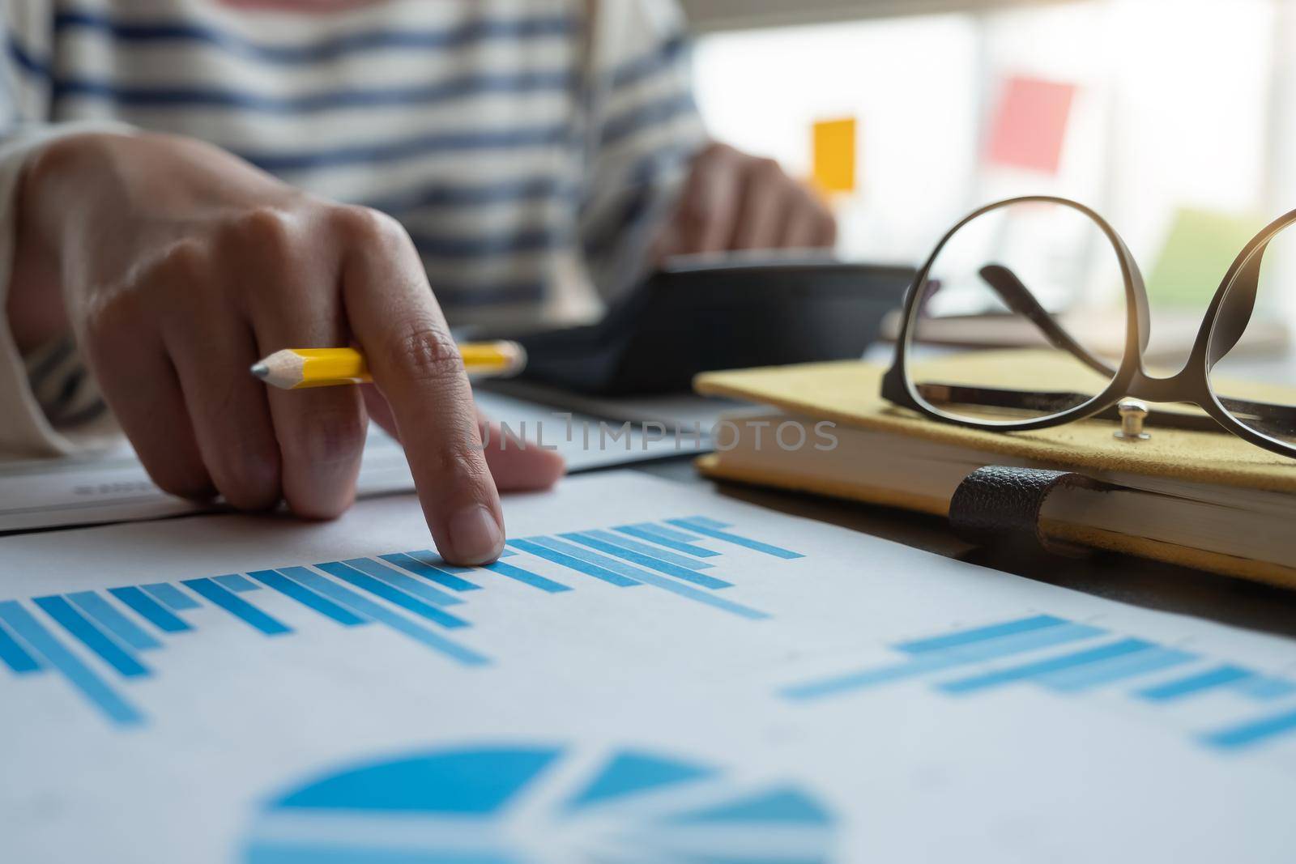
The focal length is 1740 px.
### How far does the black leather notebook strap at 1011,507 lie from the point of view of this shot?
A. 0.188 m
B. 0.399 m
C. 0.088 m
B. 0.399 m

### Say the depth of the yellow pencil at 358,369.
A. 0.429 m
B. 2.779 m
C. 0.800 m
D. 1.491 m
A. 0.429 m

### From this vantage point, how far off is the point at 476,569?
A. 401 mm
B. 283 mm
A. 401 mm

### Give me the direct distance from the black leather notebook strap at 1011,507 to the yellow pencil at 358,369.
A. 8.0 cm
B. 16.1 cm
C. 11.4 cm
B. 16.1 cm

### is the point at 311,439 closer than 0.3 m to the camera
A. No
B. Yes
A. No

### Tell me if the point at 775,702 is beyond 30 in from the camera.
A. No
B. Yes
A. No

